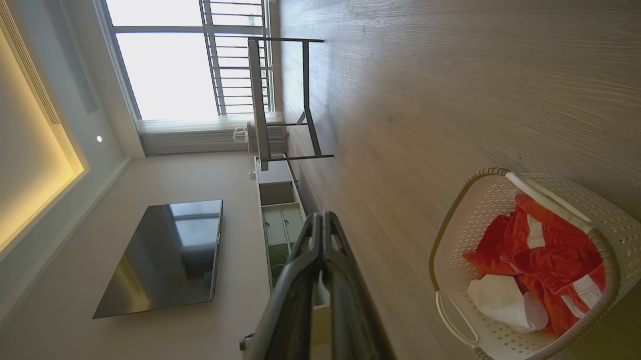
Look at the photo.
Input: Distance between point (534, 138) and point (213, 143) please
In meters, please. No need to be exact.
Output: The straight-line distance between point (534, 138) and point (213, 143) is 3.7 metres.
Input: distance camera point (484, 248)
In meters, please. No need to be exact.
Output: The z-distance from the camera to point (484, 248) is 0.5 metres.
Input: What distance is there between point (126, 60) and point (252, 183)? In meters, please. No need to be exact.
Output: The real-world distance between point (126, 60) and point (252, 183) is approximately 2.3 metres.
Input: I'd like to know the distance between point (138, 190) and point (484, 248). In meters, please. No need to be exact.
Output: In the real scene, point (138, 190) and point (484, 248) are separated by 3.3 metres, point to point.
